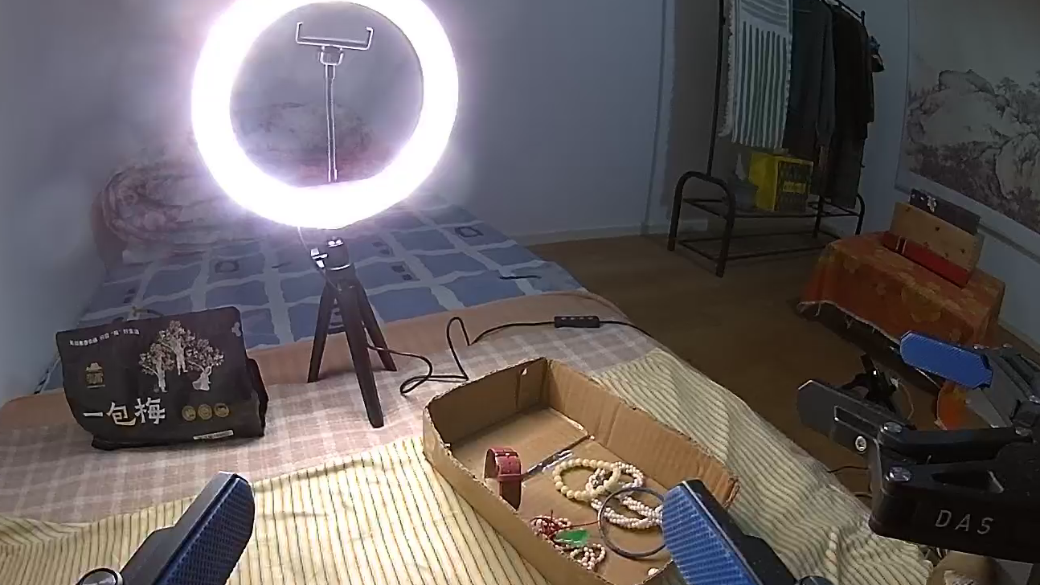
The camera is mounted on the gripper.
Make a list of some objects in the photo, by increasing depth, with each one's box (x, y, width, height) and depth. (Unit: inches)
red bracelet: [485, 447, 37, 62], 15.7 in
black package bag: [56, 307, 212, 142], 18.7 in
yellow box: [747, 152, 67, 60], 73.9 in

